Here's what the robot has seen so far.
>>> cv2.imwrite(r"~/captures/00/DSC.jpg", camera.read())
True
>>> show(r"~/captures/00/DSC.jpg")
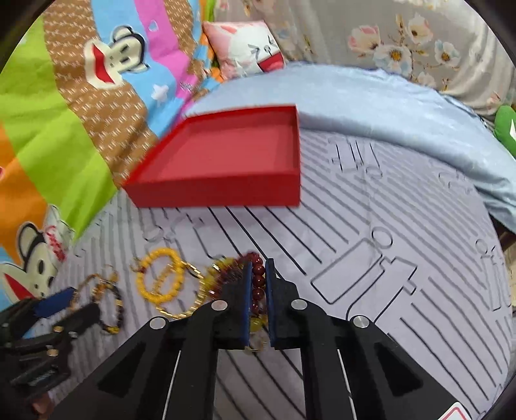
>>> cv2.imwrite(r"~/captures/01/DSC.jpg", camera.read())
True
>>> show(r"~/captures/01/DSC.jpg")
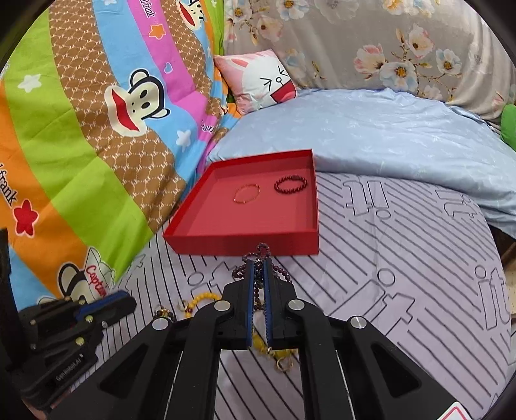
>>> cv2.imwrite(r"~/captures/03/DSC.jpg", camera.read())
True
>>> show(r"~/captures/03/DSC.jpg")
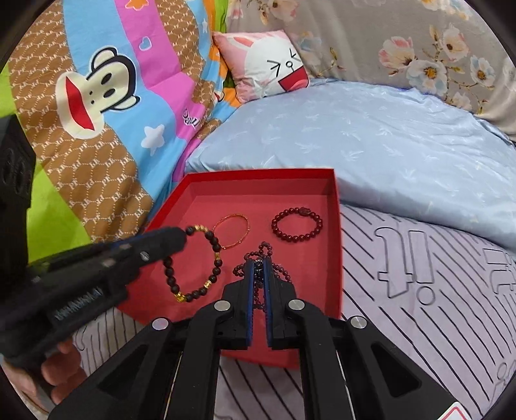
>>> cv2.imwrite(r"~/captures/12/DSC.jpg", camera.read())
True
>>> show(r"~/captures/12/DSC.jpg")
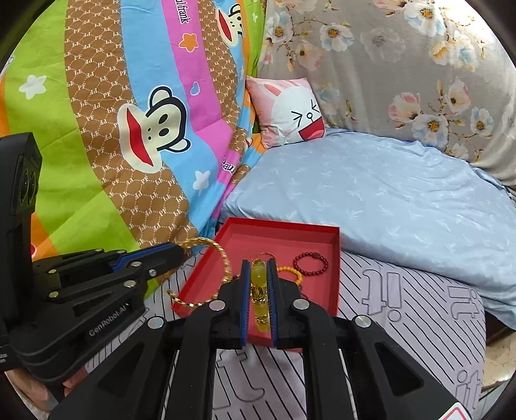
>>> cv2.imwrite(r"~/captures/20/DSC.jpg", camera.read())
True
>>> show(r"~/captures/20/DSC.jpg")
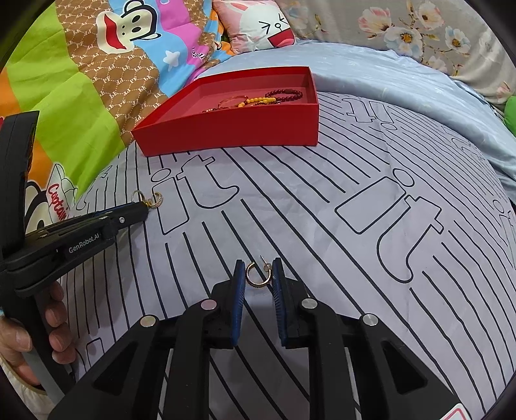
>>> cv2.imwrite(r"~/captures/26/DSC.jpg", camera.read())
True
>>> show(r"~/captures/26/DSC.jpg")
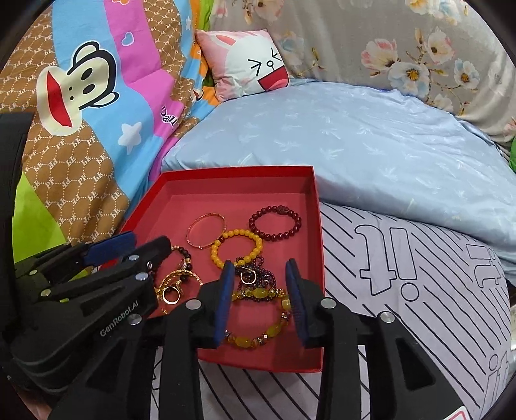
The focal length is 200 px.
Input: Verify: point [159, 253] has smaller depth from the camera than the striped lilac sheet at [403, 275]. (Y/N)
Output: Y
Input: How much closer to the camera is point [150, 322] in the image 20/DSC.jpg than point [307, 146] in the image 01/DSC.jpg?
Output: 38.0 centimeters
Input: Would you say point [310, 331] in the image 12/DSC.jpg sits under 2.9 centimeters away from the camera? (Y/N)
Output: N
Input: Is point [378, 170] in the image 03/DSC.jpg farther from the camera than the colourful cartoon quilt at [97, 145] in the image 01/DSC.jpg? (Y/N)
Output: N
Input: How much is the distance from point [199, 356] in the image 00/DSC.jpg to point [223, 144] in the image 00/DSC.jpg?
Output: Roughly 35.6 centimeters
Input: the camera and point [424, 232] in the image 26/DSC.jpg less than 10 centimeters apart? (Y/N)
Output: N
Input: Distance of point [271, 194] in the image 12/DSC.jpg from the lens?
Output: Roughly 52.1 centimeters
